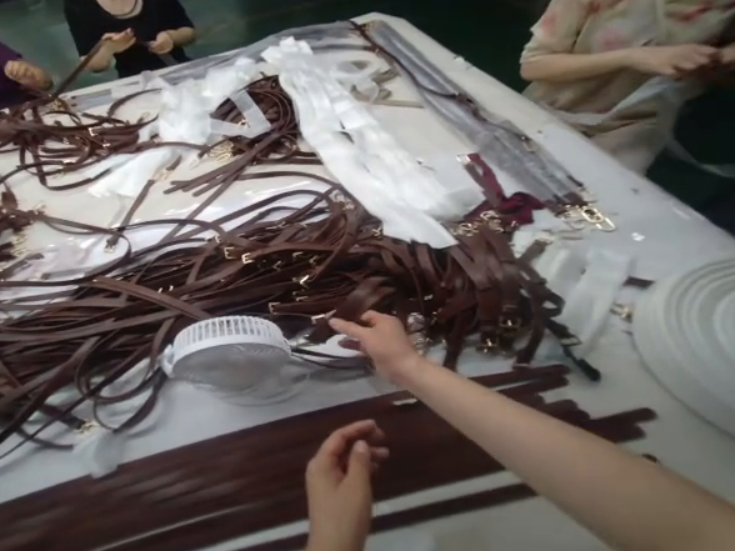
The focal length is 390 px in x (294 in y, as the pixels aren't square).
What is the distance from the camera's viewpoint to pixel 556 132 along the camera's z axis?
1.038 metres

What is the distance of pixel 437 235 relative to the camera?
75.4 cm

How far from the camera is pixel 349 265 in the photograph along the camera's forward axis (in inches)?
27.94

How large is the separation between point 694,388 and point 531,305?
236 mm

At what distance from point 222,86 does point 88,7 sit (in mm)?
821

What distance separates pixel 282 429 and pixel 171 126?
1107mm

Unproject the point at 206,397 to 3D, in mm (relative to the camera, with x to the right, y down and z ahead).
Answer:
(-276, 277, 646)

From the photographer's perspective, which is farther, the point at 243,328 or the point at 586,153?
the point at 586,153

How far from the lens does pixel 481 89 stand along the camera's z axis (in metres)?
1.203

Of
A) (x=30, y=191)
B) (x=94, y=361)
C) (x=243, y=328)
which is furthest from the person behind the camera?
(x=30, y=191)

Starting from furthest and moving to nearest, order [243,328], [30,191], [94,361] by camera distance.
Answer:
[30,191] > [94,361] > [243,328]

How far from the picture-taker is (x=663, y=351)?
0.687 m

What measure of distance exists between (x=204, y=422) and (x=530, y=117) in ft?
3.855

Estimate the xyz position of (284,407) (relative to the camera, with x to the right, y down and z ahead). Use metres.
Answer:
(-0.141, 0.288, 0.654)

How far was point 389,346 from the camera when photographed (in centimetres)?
47.3

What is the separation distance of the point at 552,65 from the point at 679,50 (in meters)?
0.237

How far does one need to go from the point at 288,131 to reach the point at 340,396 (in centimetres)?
87.8

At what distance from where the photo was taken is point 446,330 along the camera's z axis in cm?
69.4

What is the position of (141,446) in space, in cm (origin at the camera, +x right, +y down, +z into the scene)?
(-37.1, 37.7, 60.6)

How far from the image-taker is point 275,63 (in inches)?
51.75

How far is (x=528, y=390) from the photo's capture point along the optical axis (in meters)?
0.687

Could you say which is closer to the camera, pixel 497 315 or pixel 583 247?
pixel 497 315

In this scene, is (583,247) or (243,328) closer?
(243,328)
